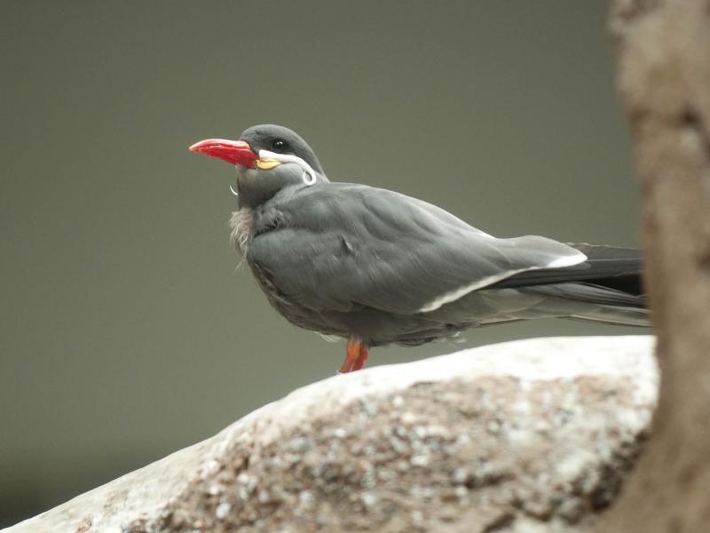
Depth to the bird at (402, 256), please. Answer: About 0.902 m.
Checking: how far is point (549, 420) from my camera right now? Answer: About 0.649 m.
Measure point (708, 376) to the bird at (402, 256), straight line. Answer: About 0.376 m.
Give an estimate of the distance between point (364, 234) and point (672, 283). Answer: About 0.379 m.
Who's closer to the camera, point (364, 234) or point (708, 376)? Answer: Point (708, 376).
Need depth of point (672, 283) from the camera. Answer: About 0.561 m.
